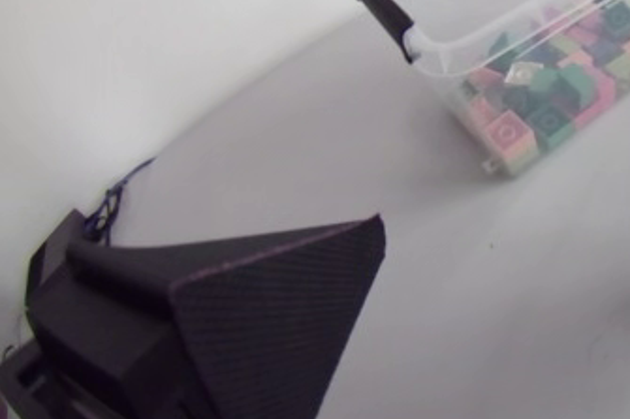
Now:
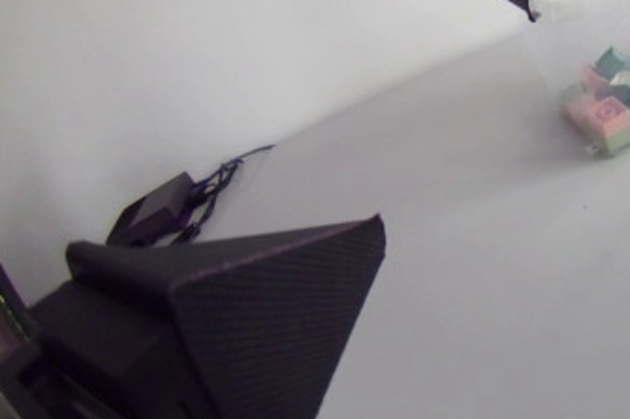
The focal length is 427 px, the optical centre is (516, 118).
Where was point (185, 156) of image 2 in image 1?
[70, 189]
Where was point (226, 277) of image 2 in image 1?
on the gripper
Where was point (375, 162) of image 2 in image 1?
[256, 183]
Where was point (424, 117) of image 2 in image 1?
[299, 118]
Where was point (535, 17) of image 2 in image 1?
[412, 58]
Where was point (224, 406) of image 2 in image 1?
on the gripper
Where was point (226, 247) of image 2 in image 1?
on the gripper
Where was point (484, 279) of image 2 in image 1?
[400, 337]
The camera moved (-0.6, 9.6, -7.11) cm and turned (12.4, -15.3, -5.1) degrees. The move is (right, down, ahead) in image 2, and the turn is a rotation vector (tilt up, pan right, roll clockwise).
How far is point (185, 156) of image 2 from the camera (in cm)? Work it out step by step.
In image 1: (70, 189)
Lens distortion: too large to triangulate
Estimated depth ≈ 66.9 cm
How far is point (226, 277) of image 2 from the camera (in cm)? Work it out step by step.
In image 1: it moves with the camera, so can't triangulate
Estimated depth ≈ 5.0 cm
